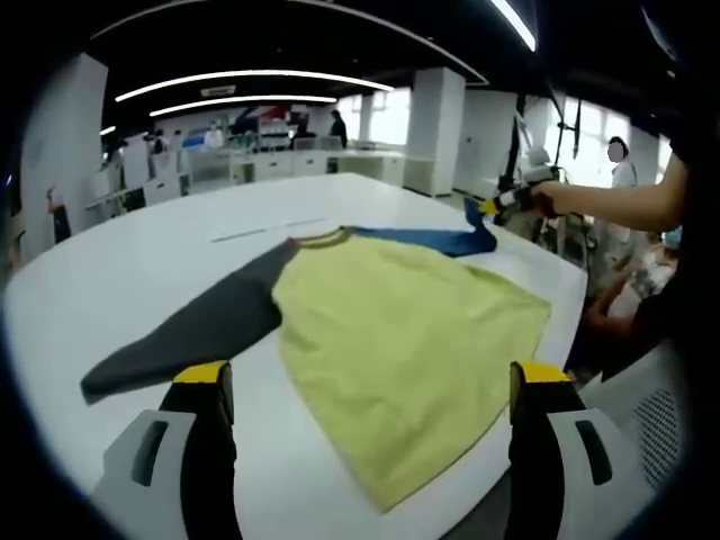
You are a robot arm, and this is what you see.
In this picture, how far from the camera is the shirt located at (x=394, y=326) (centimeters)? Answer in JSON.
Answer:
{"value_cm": 27.1}
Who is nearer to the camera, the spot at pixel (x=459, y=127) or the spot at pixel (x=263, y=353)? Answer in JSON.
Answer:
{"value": "spot at pixel (x=263, y=353)"}
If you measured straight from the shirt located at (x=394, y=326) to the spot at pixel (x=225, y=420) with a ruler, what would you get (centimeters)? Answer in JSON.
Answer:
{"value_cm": 22.4}
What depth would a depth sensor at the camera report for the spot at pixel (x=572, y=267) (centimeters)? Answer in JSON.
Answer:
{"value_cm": 47.2}
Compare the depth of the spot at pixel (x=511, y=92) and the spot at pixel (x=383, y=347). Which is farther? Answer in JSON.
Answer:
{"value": "spot at pixel (x=511, y=92)"}
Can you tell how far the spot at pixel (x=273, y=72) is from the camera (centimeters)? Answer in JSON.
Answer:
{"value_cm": 357.6}
